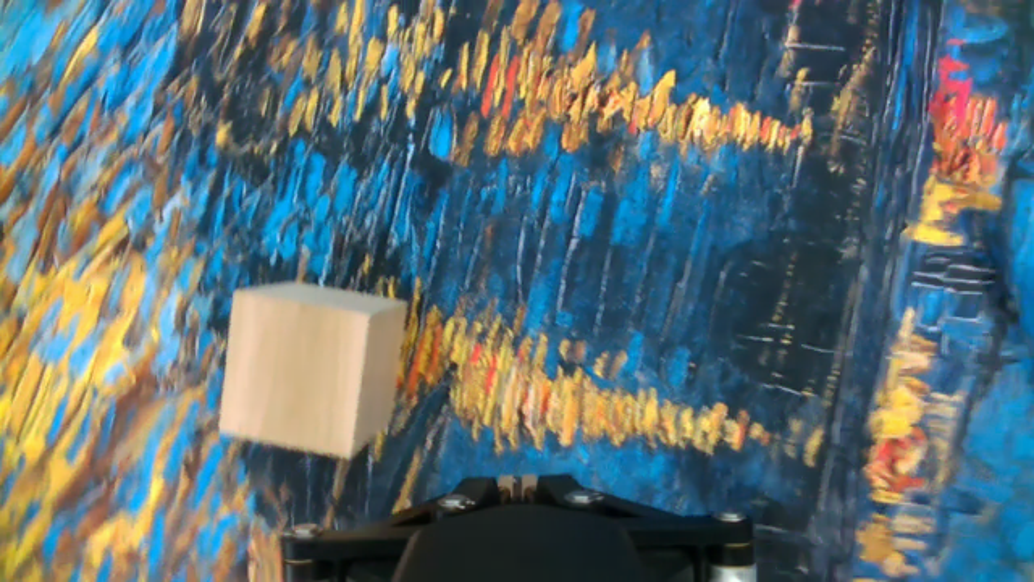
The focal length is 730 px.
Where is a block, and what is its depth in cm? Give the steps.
Position in the image: (314, 350)
Opposite edges: (228, 355), (394, 382)
Span in the image = sqrt((394 - 228)^2 + (382 - 355)^2) = 168 px
True span ≈ 7.4 cm
Distance from the camera = focal length * true span / span in the image = 730 * 7.4 / 168 = 32.2 cm
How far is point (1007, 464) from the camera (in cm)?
32.9
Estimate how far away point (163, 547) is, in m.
0.376
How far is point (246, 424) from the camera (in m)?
0.302
